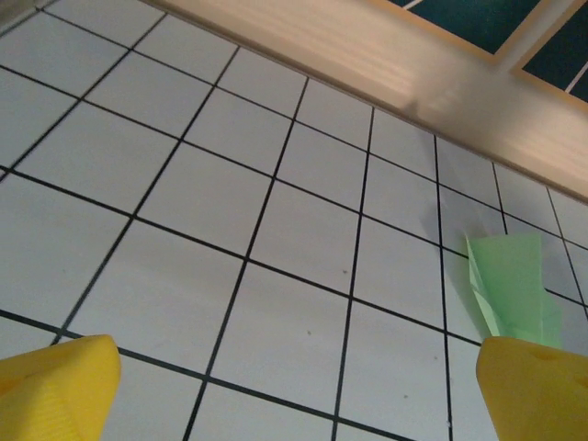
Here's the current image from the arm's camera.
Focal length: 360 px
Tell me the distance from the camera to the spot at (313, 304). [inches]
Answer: About 12.2 inches
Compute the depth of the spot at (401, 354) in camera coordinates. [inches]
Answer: About 12.3 inches
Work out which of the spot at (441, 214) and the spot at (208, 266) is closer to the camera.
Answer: The spot at (208, 266)
